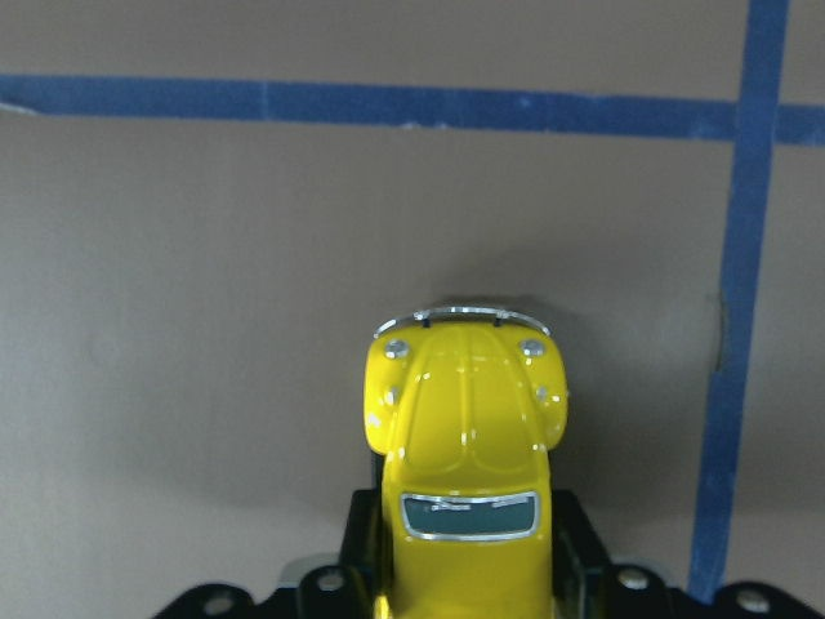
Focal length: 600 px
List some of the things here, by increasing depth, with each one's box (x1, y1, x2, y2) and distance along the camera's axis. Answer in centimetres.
- blue tape: [688, 0, 789, 602], 14.9 cm
- blue tape: [0, 75, 735, 141], 14.9 cm

